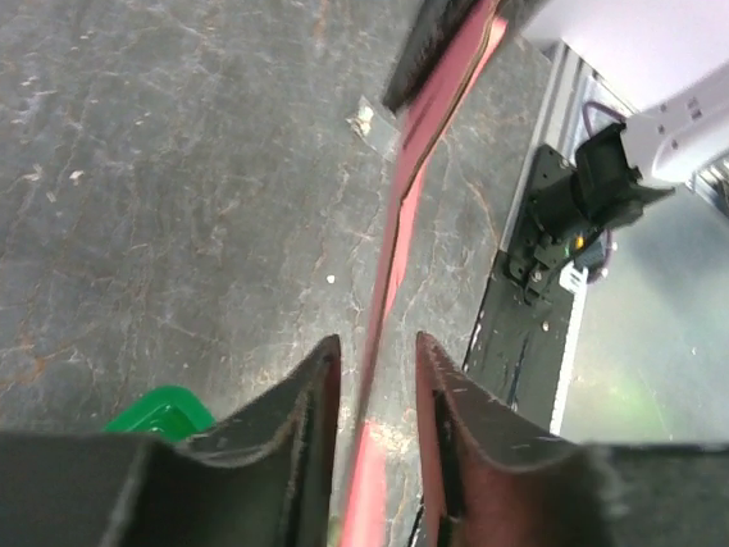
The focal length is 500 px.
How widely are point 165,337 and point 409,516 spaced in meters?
0.235

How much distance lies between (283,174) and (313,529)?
37.7cm

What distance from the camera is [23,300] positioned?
0.324m

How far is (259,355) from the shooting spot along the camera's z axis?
38.3 cm

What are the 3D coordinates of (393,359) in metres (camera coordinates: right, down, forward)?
(0.026, 0.075, 0.435)

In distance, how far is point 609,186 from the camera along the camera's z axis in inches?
17.93

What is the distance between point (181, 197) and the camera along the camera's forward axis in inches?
15.40

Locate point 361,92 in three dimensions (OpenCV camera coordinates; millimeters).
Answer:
(-2, -181, 507)

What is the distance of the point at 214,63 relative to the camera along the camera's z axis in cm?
43.9

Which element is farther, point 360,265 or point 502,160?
point 502,160

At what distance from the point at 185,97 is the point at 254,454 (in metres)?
0.412

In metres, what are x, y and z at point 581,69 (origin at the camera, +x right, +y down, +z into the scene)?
(0.312, -0.294, 0.711)

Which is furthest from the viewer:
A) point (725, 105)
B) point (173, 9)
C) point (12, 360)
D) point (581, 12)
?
point (581, 12)

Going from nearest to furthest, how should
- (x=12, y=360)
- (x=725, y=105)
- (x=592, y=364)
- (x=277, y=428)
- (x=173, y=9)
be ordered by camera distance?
(x=277, y=428) → (x=12, y=360) → (x=725, y=105) → (x=173, y=9) → (x=592, y=364)

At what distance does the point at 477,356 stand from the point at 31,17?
1.492 ft

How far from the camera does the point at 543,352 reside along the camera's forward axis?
0.513 m

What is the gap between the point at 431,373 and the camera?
112 mm

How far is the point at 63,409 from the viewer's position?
31.7 cm

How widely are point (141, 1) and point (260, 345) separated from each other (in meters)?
0.302

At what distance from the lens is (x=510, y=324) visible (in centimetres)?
50.6

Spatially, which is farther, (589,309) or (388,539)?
(589,309)

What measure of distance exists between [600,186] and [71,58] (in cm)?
45.6

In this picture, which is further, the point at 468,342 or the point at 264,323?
the point at 468,342
